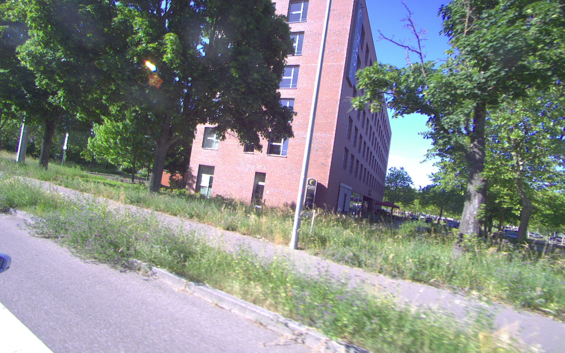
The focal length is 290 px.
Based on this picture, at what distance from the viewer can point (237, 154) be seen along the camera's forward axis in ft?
91.7

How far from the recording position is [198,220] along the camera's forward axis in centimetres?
948

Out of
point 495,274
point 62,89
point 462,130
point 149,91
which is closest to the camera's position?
point 495,274

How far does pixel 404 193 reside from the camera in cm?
7967

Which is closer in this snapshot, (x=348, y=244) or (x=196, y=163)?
(x=348, y=244)

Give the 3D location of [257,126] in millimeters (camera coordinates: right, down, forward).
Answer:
(-1493, -3145, 16501)

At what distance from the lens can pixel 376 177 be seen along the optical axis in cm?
5591

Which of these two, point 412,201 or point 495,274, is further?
point 412,201

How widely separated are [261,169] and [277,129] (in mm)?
12476

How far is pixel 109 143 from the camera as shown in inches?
1240

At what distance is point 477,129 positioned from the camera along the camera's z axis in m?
7.29

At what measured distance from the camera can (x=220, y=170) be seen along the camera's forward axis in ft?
93.7

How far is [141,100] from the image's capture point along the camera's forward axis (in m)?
9.37

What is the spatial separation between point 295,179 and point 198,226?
1704 centimetres

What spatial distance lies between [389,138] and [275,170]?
54.7 m

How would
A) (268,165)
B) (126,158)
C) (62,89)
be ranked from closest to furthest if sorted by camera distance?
(62,89)
(268,165)
(126,158)

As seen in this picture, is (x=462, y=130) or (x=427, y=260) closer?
(x=427, y=260)

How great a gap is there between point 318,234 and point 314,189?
16.4 meters

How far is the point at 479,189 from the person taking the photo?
6968mm

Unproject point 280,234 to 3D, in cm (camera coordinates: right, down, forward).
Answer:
(-9, 133, 810)

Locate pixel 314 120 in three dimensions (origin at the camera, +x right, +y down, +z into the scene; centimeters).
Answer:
(79, -160, 751)

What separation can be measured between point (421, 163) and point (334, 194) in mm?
8052

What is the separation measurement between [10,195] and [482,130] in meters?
11.9
